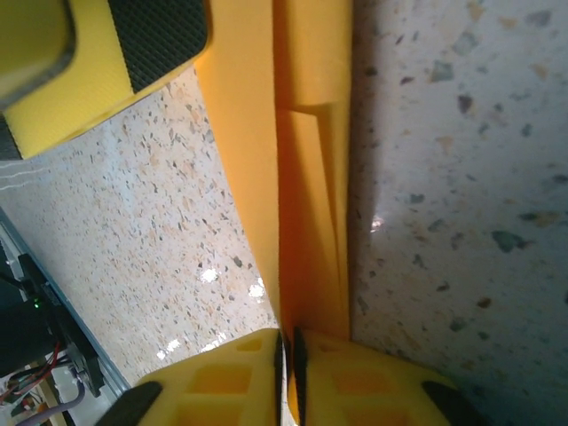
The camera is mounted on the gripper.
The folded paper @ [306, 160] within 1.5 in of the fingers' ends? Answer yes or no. No
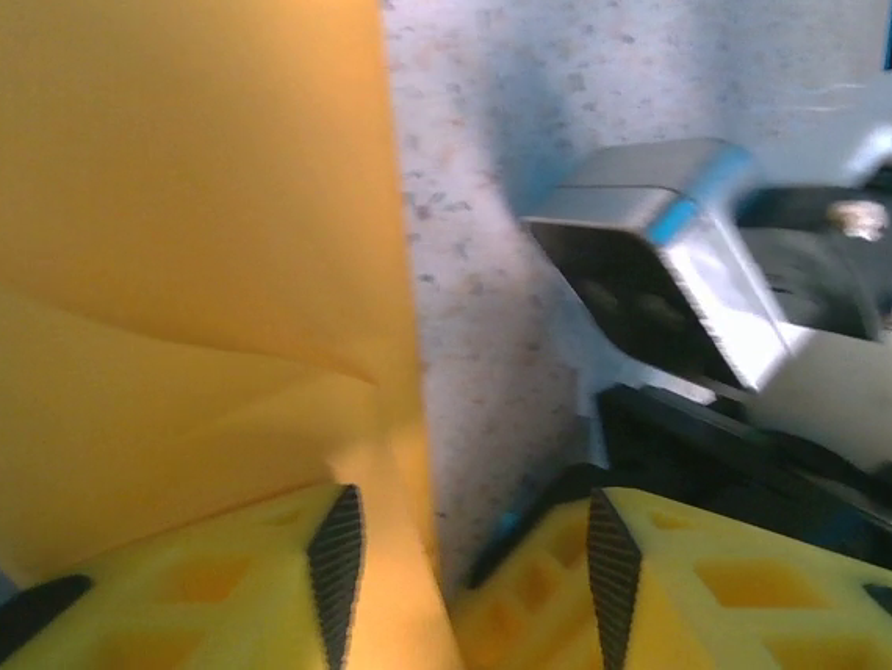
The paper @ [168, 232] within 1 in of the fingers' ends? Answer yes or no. No
